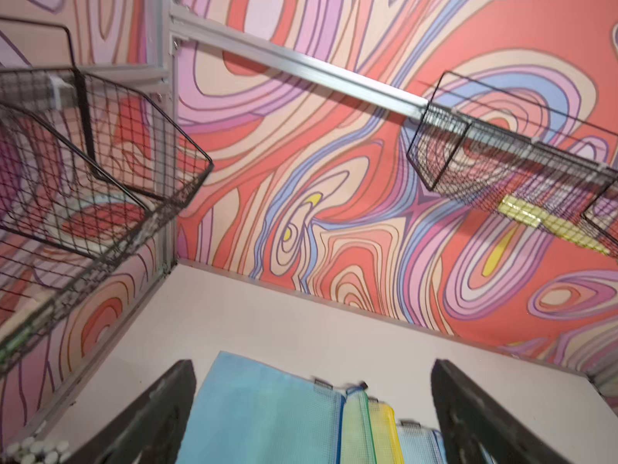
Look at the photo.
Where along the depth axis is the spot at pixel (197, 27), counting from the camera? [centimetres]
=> The spot at pixel (197, 27) sits about 42.4 centimetres away.
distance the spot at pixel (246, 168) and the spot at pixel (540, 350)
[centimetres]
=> It's about 88.7 centimetres.
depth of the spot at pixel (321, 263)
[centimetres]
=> Somewhere near 63.5 centimetres.
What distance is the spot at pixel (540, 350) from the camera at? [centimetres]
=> The spot at pixel (540, 350) sits about 70.7 centimetres away.
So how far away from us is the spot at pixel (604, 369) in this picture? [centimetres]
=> Approximately 71.1 centimetres.
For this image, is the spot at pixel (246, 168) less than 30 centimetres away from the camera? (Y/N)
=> N
